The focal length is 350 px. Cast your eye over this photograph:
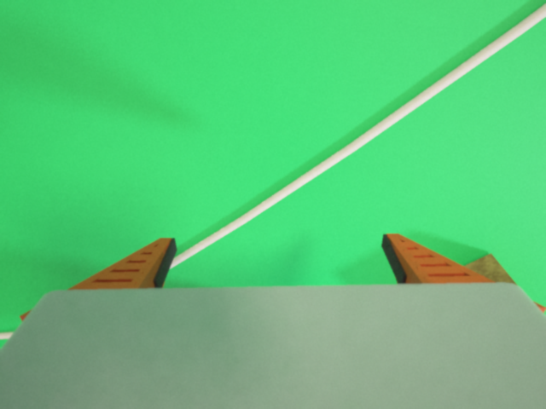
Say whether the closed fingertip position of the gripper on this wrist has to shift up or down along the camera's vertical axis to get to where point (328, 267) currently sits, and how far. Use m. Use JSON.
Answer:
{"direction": "down", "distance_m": 0.023}

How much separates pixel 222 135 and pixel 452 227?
134mm

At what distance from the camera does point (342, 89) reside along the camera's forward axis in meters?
0.159

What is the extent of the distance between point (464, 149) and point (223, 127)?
0.118m

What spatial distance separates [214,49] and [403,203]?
4.74 inches

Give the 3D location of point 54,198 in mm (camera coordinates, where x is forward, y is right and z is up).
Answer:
(191, -119, 3)

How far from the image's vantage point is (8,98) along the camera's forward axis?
0.165 metres

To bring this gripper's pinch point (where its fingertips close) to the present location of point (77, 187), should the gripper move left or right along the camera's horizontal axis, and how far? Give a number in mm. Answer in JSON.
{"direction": "left", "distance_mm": 106}

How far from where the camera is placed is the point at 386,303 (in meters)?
0.071

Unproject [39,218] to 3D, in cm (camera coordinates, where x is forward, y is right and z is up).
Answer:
(19.8, -13.1, -0.8)

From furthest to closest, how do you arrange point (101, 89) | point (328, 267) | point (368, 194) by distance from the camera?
point (328, 267)
point (368, 194)
point (101, 89)

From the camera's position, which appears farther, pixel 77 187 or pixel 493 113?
pixel 77 187

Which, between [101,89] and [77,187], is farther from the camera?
[77,187]

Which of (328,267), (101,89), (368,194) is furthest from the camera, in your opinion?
(328,267)

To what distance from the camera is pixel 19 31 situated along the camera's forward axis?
15.0cm

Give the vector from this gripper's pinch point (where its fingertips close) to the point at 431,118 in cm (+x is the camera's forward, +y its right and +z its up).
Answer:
(2.8, 7.2, 5.4)

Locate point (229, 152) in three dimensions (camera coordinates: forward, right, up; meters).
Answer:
(0.175, -0.021, 0.026)

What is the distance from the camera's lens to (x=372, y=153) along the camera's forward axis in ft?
0.571

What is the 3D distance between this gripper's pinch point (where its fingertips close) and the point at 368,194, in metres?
0.071

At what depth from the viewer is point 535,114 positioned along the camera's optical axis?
16.2cm

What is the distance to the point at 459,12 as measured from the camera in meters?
0.143

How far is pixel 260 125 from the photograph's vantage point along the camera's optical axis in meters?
0.168

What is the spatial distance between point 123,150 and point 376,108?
0.125 metres

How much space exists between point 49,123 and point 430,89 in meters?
0.178

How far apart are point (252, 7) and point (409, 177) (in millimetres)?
109

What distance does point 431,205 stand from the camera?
0.616 ft

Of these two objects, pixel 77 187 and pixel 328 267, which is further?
pixel 328 267
